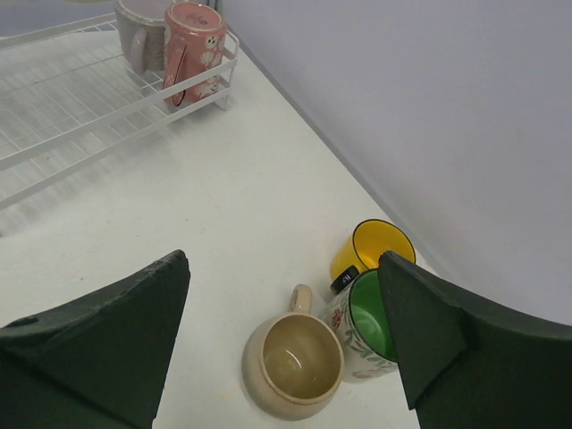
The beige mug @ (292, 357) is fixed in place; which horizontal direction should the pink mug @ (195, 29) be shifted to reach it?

right

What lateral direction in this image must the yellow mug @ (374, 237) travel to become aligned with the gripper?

left

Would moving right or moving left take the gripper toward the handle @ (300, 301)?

right

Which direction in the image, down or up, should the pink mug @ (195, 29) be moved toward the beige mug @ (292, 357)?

down

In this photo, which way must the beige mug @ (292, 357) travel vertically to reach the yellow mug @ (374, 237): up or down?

up

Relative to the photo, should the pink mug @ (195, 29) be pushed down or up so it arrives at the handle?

down

